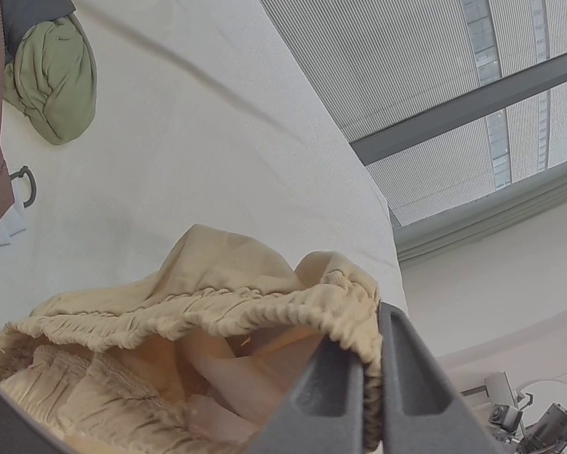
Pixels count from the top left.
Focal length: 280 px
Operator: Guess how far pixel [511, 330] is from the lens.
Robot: 1509 mm.
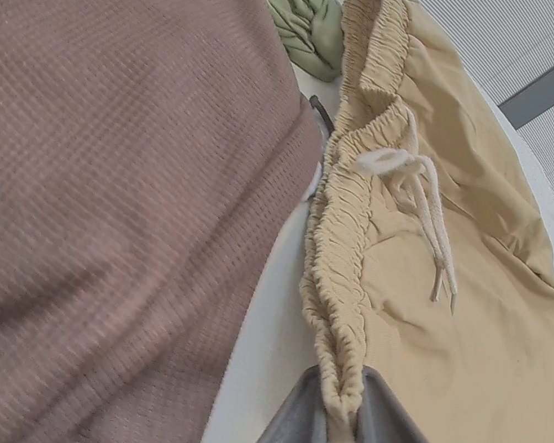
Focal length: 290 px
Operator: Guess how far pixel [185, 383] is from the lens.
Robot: 76 mm.
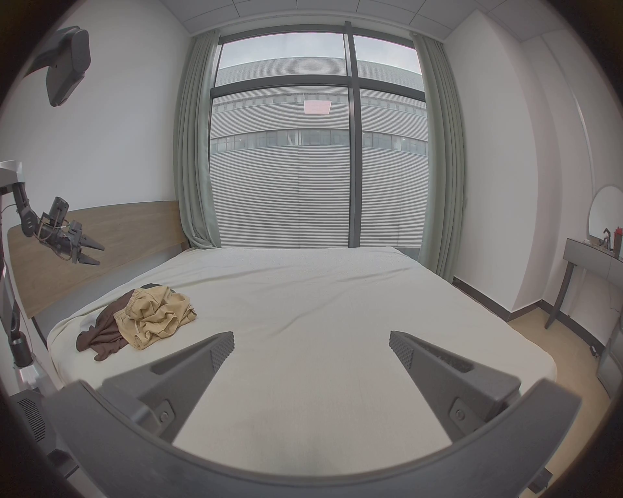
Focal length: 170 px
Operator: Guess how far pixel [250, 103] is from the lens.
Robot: 1244 mm.
